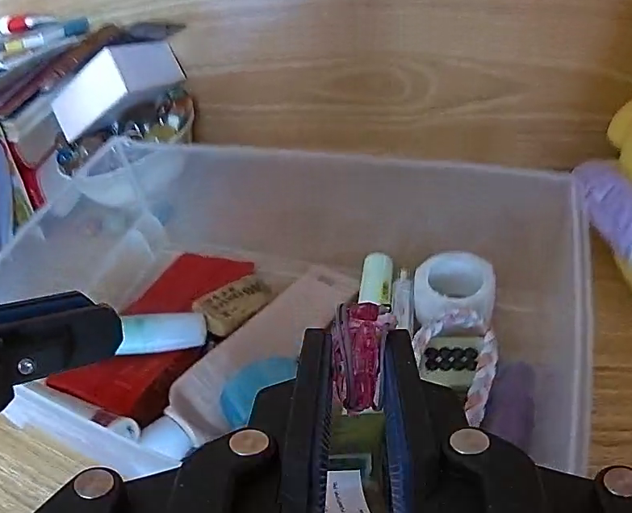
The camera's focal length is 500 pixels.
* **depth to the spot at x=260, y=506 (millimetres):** 72
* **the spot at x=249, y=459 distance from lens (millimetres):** 76
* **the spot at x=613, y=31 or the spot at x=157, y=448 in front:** spot at x=157, y=448
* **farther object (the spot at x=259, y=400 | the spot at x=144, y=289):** spot at x=144, y=289
